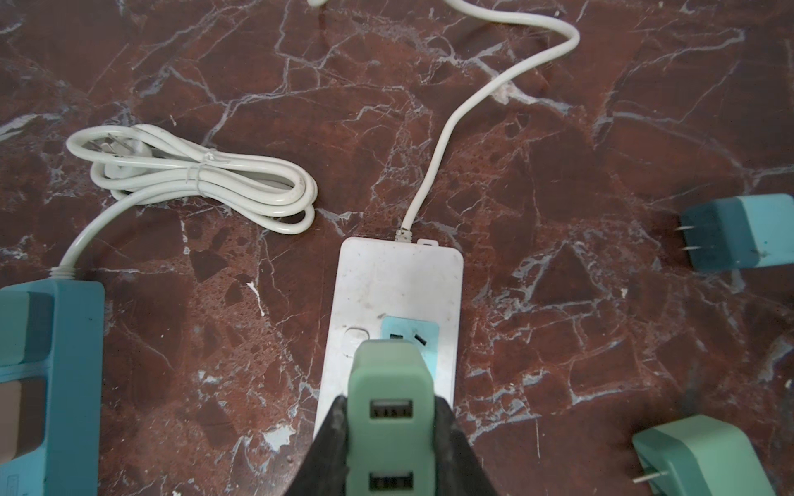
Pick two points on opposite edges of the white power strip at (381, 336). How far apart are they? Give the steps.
Real span ~ 7.8 cm
Edge pixels: (328, 329), (457, 348)
Span in pixels = sqrt((457 - 328)**2 + (348 - 329)**2) = 130 px
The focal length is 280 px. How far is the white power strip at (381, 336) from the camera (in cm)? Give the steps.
Distance = focal length * real span / span in pixels = 280 * 7.8 / 130 = 16.8 cm
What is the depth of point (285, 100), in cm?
24.0
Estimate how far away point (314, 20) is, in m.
0.252
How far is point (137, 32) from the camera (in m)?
0.267
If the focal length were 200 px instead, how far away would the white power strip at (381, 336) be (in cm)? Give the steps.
Distance = focal length * real span / span in pixels = 200 * 7.8 / 130 = 12.0 cm
